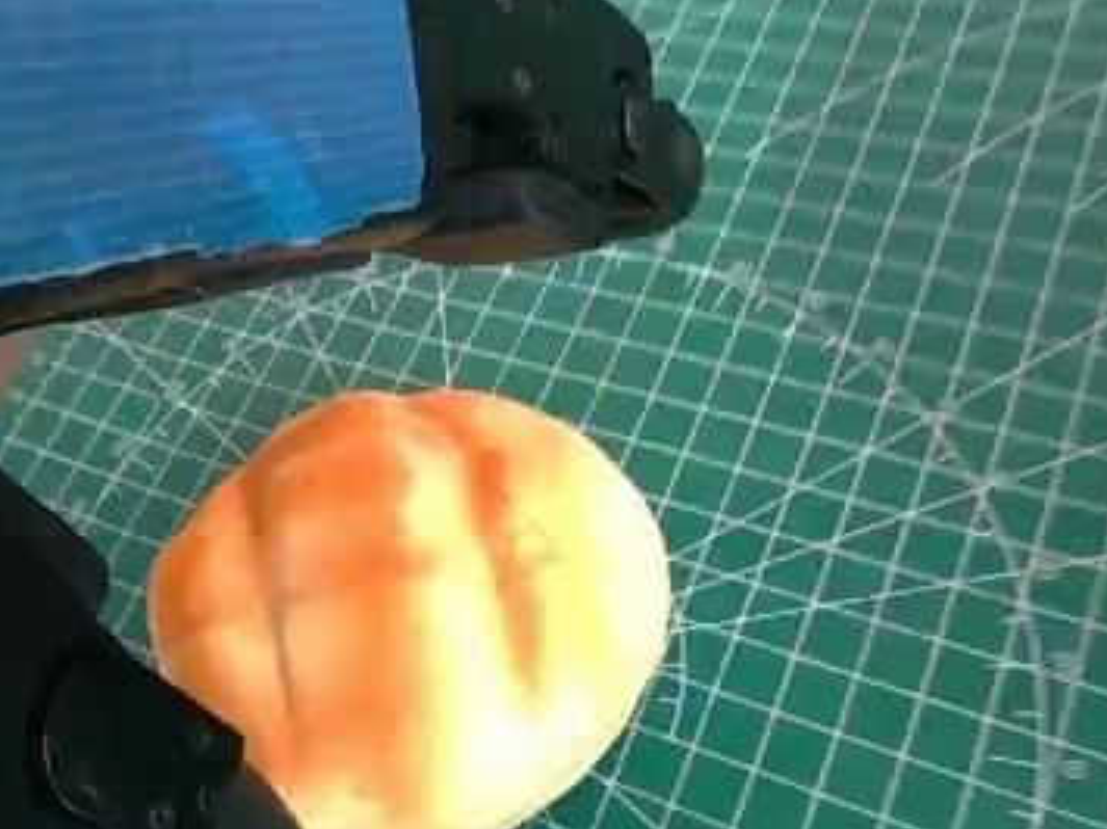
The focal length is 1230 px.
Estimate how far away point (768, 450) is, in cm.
21.0
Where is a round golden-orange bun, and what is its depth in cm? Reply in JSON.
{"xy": [419, 618], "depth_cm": 16.3}
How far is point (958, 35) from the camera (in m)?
0.243
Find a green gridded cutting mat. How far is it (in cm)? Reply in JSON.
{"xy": [1049, 157], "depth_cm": 22.3}
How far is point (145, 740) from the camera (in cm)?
10.0
